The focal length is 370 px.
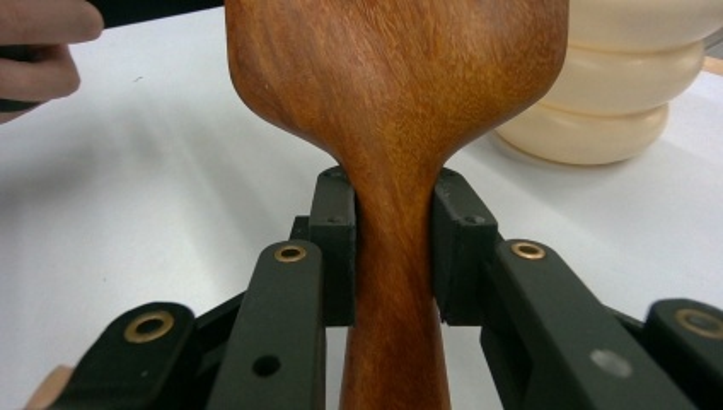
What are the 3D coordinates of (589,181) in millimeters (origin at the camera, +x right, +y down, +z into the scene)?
(127, -13, 205)

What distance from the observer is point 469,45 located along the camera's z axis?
2.84 inches

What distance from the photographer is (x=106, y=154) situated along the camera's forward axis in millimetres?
236

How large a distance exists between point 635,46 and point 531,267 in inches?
6.17

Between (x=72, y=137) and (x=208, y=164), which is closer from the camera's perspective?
(x=208, y=164)

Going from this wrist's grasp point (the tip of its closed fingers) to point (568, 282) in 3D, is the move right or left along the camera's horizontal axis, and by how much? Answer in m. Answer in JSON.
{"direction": "right", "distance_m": 0.026}

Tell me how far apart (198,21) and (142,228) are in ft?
1.092

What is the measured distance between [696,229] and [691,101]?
0.145 metres

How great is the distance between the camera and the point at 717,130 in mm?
238

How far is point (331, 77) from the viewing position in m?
0.074

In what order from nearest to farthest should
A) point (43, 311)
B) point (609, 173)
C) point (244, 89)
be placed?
point (244, 89) → point (43, 311) → point (609, 173)

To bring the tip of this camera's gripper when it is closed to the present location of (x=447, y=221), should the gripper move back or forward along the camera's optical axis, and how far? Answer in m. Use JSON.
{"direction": "back", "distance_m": 0.037}

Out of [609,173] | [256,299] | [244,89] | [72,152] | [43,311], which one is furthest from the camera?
[72,152]

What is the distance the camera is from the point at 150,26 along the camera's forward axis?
0.414 meters

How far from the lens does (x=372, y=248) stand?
82mm

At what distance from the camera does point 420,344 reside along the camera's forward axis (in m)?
0.078

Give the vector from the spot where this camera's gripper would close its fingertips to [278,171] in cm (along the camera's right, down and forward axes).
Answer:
(-5.7, -2.6, 10.6)

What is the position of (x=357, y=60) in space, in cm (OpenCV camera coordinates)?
(-0.1, -2.8, 7.3)

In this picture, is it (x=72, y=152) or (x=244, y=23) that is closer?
(x=244, y=23)

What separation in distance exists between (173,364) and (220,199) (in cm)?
16.1

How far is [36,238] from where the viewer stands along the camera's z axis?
0.608 feet

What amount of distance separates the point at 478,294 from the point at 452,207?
0.74 inches

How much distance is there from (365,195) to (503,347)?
0.040 m

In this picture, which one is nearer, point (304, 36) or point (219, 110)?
point (304, 36)

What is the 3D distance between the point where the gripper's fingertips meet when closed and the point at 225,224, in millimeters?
109

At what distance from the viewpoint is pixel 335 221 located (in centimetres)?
7.3

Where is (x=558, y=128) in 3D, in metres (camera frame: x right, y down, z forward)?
(0.106, -0.041, 0.198)
